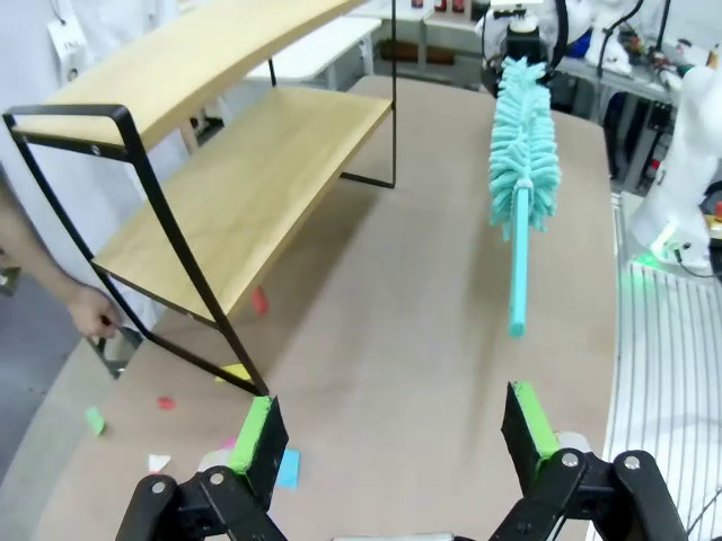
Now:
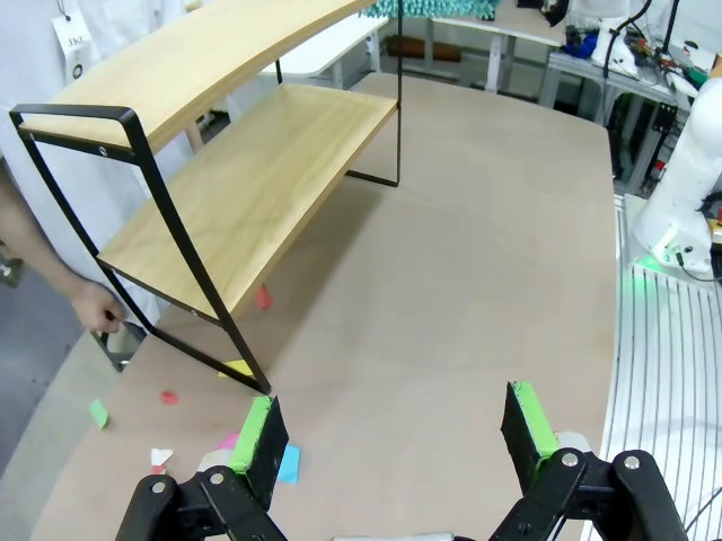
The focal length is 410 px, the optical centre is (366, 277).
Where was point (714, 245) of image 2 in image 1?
[713, 240]
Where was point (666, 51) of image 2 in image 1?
[659, 49]
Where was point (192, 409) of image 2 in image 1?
[189, 415]
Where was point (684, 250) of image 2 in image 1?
[682, 247]
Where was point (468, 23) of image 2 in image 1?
[461, 25]
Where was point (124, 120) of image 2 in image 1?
[117, 117]
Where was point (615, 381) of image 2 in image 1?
[616, 379]
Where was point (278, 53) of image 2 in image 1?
[272, 51]
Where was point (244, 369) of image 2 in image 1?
[241, 373]
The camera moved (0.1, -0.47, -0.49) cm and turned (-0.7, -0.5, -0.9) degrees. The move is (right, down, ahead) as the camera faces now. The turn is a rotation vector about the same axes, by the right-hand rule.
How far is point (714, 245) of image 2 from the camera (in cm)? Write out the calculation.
In image 1: (713, 240)
Lens distortion: too large to triangulate
Depth ≈ 72.6 cm
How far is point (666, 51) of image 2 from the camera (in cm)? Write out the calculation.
In image 1: (659, 49)
Lens distortion: too large to triangulate
Depth ≈ 159.2 cm
